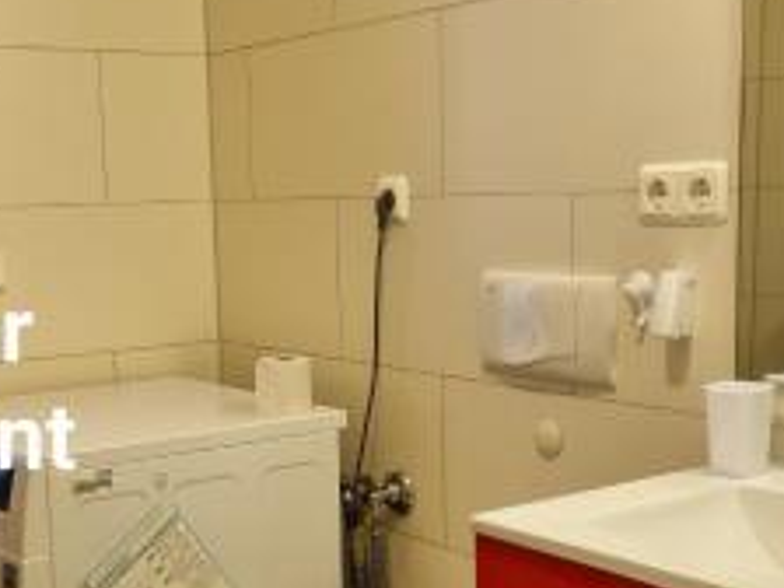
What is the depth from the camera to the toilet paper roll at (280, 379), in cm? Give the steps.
Edges: (254, 382), (313, 382)
Real size across the view ≈ 10.7 cm
Size in the image = 313 − 254 = 59 px
Focal length ≈ 1260 px
Depth = focal length × real size ÷ size in the image = 1260 × 10.7 ÷ 59 = 228.5 cm
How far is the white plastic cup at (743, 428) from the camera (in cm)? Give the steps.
Edges: (739, 380), (739, 477)
Real size across the view ≈ 12.4 cm
Size in the image = 477 − 380 = 97 px
Depth = focal length × real size ÷ size in the image = 1260 × 12.4 ÷ 97 = 161.1 cm
